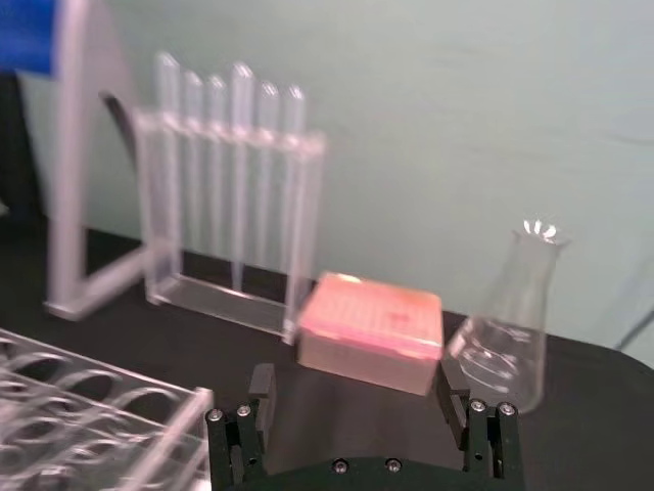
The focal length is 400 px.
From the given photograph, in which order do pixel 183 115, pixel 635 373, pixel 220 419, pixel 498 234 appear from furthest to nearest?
1. pixel 498 234
2. pixel 635 373
3. pixel 183 115
4. pixel 220 419

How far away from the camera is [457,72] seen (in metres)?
0.603

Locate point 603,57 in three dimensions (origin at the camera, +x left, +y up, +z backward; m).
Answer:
(-0.373, 0.254, -0.537)

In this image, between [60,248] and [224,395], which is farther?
[60,248]

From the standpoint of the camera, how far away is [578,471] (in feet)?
0.944

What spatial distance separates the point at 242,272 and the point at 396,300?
0.203 metres

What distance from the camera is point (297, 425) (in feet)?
0.986

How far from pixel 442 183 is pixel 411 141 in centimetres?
9.0

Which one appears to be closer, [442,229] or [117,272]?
[117,272]

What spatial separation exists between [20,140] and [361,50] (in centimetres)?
58.1

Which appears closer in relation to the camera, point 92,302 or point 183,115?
point 183,115

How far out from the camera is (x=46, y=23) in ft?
1.136

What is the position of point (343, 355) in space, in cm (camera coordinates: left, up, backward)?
(-1.5, -9.3, -34.3)

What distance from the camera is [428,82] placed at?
621 mm

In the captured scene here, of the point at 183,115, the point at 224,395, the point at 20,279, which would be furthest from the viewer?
the point at 20,279

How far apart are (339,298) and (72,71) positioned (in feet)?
0.942

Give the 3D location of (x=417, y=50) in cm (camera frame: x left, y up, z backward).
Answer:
(-13.8, 29.6, -60.6)

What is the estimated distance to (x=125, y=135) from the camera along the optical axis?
0.401 meters

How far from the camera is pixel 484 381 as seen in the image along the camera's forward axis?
30.6 cm

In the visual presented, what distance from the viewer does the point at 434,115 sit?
64.0 cm

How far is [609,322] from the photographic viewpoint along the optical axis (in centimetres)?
69.7

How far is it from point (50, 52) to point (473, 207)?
60.2 cm

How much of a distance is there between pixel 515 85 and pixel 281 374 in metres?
0.530
